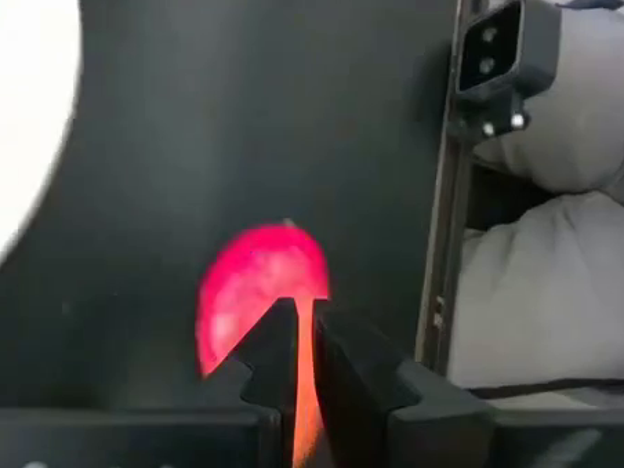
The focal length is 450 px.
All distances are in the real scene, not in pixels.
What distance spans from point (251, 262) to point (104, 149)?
9.5 centimetres

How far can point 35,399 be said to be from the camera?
19.7cm

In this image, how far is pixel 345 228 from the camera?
25.6 centimetres

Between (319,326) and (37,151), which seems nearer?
(319,326)

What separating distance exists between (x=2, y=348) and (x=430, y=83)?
0.896 ft

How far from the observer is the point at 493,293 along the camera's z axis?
47.9cm

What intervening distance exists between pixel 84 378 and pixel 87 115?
12.9 cm

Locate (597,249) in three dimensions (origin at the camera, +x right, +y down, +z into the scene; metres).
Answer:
(0.298, 0.016, 0.501)

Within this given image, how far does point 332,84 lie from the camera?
10.10 inches

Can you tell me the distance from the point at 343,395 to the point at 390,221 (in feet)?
0.642

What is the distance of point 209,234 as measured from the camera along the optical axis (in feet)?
0.752

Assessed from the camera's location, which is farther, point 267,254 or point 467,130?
point 467,130

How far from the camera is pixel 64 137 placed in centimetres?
20.6

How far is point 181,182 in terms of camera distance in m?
0.225

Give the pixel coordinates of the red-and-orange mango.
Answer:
(260,303)

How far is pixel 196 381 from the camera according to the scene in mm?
224

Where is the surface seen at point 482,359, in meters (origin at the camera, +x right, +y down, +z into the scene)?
(0.171, 0.128, 0.472)

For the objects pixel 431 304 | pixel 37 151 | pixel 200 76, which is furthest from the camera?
pixel 431 304
